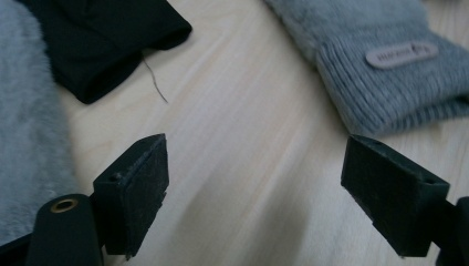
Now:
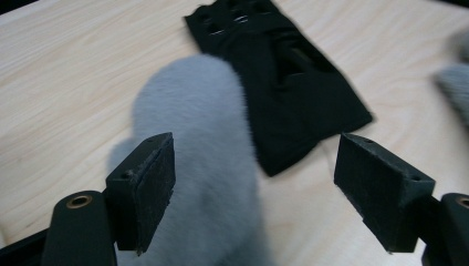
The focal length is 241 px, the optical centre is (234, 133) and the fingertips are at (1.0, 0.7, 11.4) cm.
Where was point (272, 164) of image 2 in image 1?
[79, 89]
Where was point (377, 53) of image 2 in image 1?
out of view
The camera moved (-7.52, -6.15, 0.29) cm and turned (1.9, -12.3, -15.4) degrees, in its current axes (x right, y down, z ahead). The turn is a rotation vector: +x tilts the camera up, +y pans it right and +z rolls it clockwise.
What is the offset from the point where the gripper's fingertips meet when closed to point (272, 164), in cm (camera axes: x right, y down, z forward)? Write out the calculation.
Same point in image 1: (79, 89)
Lens distortion: small
With the camera's turn undone = (79, 89) rotated by (-1.9, 12.3, 15.4) degrees = (158, 72)
Parallax in x = 158 − 272 = -114 px
Pixels from centre = 158 − 234 = -76 px
Depth = (focal length × move right − pixels from centre × move ahead) / parallax = (241 × (-7.52) − (-76) × 0.29) / (-114) = (-1812.32 − (-22.04)) / (-114) = -1790.28 / (-114) = 15.7 cm
Right of the camera = (x − centre x) × depth / focal length = (272 − 234) × 15.7 / 241 = 2.5 cm
Down from the camera = (y − centre y) × depth / focal length = (164 − 133) × 15.7 / 241 = 2.0 cm
From the fingertips = (right, down, depth) − fingertips = (2.5, 2.0, 15.7) − (1.0, 0.7, 11.4) = (1.5, 1.3, 4.3) cm
If I closed now, would that point be between the fingertips? no
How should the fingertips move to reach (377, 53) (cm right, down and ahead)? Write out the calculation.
Same point in image 1: out of view, so can't triangulate
Depth ≈ 22.3 cm
Right of the camera ≈ 13.4 cm
Down from the camera ≈ -7.4 cm
From the fingertips = (right, down, depth) − fingertips = (13.4, -7.4, 22.3) − (1.0, 0.7, 11.4) = (12.4, -8.1, 10.9) cm
If I closed now, would that point be between the fingertips? no
